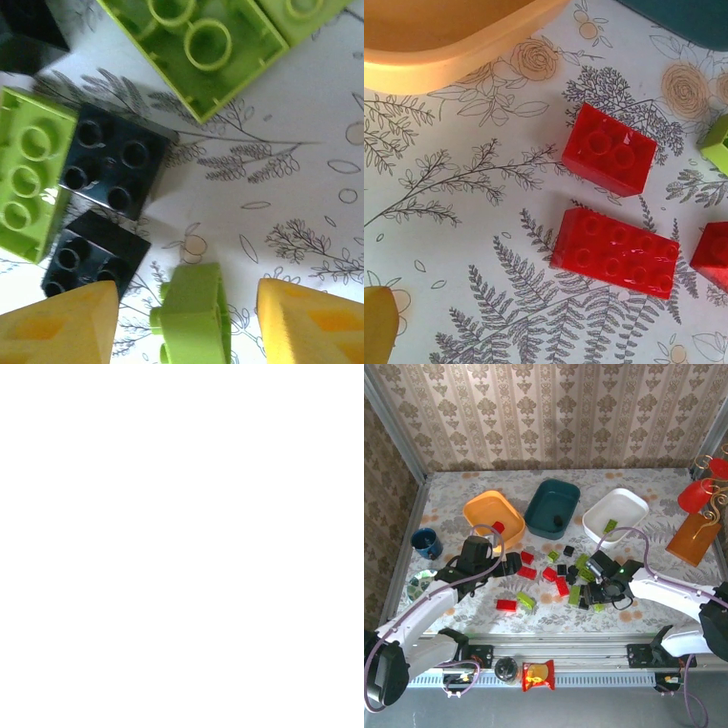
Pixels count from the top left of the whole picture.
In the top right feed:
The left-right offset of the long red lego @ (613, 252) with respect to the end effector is 1.8 cm right.
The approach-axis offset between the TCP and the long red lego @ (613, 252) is 8.1 cm.
